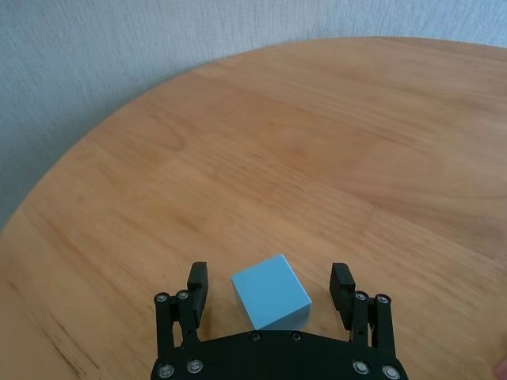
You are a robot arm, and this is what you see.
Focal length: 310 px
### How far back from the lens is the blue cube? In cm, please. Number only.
14.9

